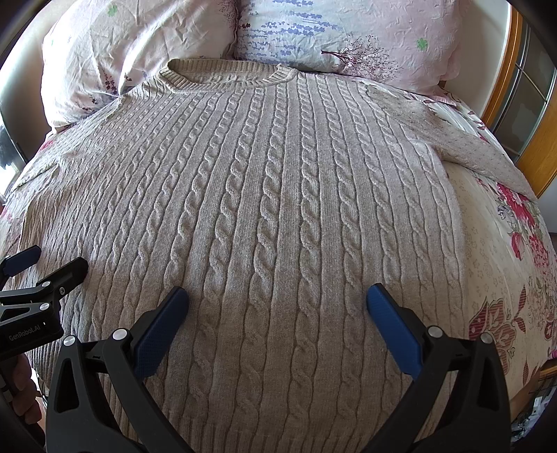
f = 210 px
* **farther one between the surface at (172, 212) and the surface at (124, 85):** The surface at (124, 85).
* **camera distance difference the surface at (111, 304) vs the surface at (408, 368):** 0.040 m.
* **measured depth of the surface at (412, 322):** 0.068 m.
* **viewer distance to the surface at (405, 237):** 0.122 m.
